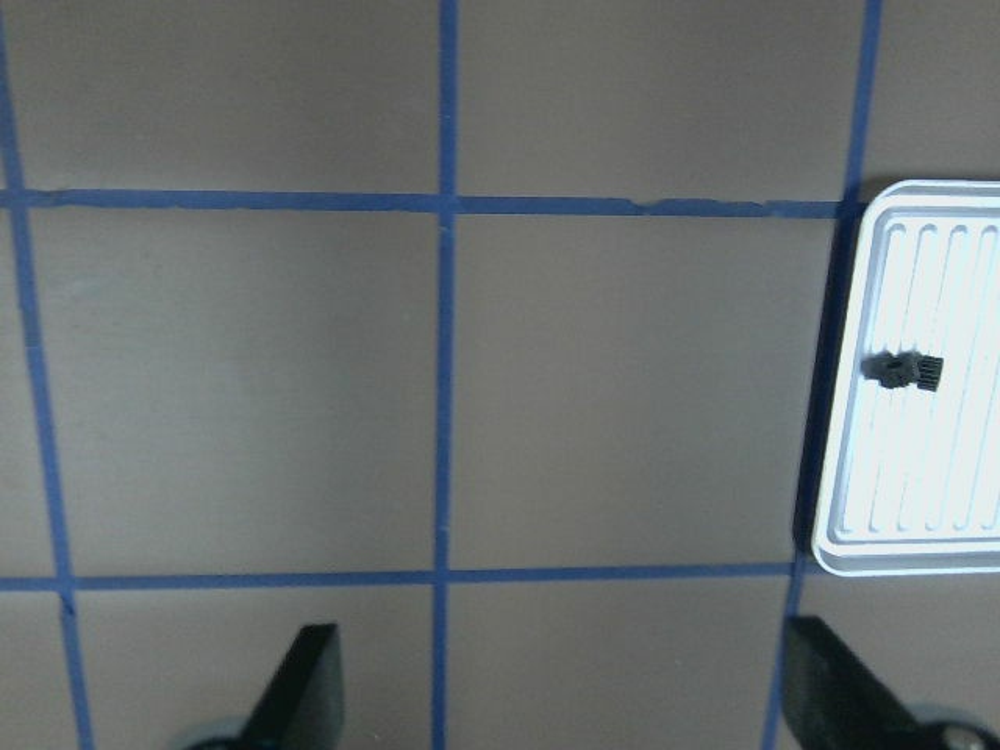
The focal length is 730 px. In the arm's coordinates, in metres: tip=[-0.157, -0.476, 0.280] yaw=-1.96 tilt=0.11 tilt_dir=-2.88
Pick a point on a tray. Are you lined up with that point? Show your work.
Tray: pixel (938, 507)
Spot straight below the gripper: (492, 378)
Gap right in the image ≈ 0.298 m
Gap up in the image ≈ -0.100 m
Image right, in the arm's axes = (cos(yaw), sin(yaw)) = (cos(-1.96), sin(-1.96)) = (-0.379, -0.925)
Image up, in the arm's axes = (-sin(yaw), cos(yaw)) = (0.925, -0.379)
Move = gap right * image right + gap up * image up = 0.298 * (-0.379, -0.925) + (-0.100) * (0.925, -0.379) = (-0.205, -0.238) m
New position = tip + move = (-0.157, -0.476) + (-0.205, -0.238) = (-0.362, -0.714) m
Distance to move = sqrt((-0.205)^2 + (-0.238)^2) = 0.314 m
Lined up (within 0.02 m)? 0.314 >= 0.02, so no
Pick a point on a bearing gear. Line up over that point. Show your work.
Bearing gear: pixel (907, 369)
Spot straight below the gripper: (492, 378)
Gap right in the image ≈ 0.255 m
Gap up in the image ≈ 0.000 m
Image right, in the arm's axes = (cos(yaw), sin(yaw)) = (cos(-1.96), sin(-1.96)) = (-0.379, -0.925)
Image up, in the arm's axes = (-sin(yaw), cos(yaw)) = (0.925, -0.379)
Move = gap right * image right + gap up * image up = 0.255 * (-0.379, -0.925) + 0.000 * (0.925, -0.379) = (-0.097, -0.236) m
New position = tip + move = (-0.157, -0.476) + (-0.097, -0.236) = (-0.254, -0.712) m
Distance to move = sqrt((-0.097)^2 + (-0.236)^2) = 0.255 m
Lined up already (within 0.02 m)? 0.255 >= 0.02, so no
